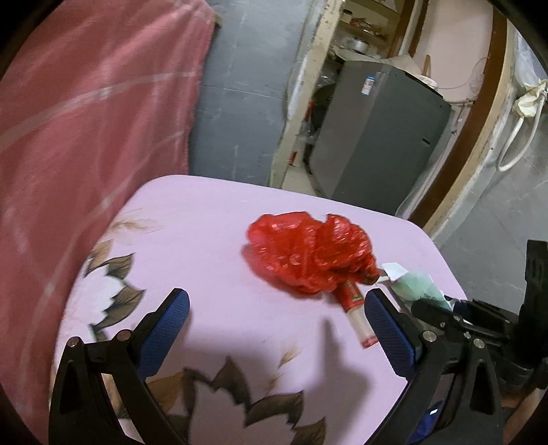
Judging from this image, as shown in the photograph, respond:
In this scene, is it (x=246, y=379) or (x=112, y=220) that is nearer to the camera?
(x=246, y=379)

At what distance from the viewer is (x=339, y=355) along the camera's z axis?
132 mm

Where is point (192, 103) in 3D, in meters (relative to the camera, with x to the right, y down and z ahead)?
(-0.154, -0.237, 0.318)

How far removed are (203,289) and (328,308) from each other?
0.101 meters

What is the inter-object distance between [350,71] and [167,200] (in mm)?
1198

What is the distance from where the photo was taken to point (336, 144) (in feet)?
3.404

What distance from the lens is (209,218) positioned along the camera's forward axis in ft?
0.664

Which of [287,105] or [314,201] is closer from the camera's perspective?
[314,201]

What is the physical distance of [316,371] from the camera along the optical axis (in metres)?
0.120

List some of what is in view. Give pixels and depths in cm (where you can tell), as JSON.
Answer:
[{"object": "pink tablecloth", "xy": [205, 222], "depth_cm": 19.8}, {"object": "red-and-clear tube wrapper", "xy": [356, 318]}, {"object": "crumpled red plastic bag", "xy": [308, 253], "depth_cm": 14.8}]

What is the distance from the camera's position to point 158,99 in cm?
18.8

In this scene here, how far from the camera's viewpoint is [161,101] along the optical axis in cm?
19.9

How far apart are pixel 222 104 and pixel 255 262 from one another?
1.378ft

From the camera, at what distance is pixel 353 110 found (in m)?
0.860

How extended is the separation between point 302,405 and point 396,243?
23.7cm

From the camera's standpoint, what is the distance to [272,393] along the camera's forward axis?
0.103 m

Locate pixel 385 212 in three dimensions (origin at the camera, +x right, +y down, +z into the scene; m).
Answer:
(0.662, -0.110, 1.138)
